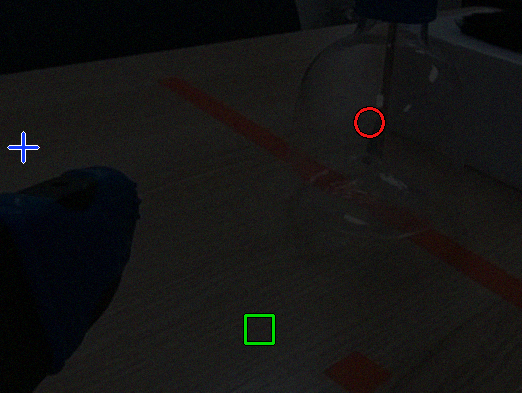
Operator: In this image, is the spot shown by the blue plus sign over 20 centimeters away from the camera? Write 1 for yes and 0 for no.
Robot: 1
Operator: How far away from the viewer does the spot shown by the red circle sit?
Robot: Its depth is about 28.9 centimeters.
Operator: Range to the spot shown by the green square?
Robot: Looks like 26.8 centimeters.
